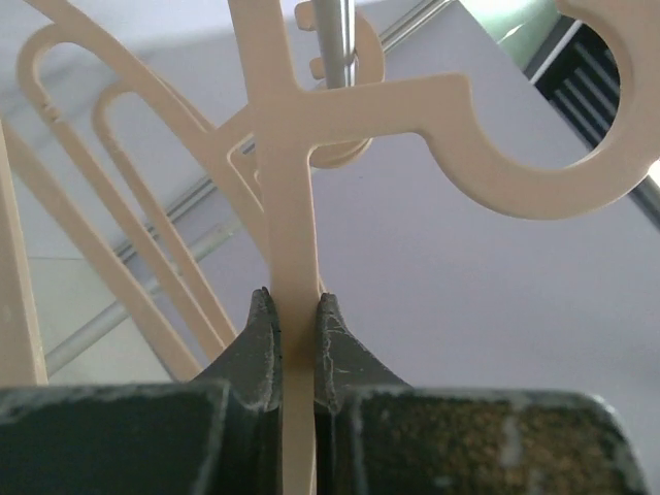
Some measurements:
- farther one between pixel (271, 334) and pixel (145, 61): Pixel (145, 61).
- farther one between pixel (50, 292) and pixel (534, 107): Pixel (534, 107).
- farther one between pixel (473, 143) and pixel (423, 380): Pixel (423, 380).
- camera depth of pixel (450, 36): 909 mm.
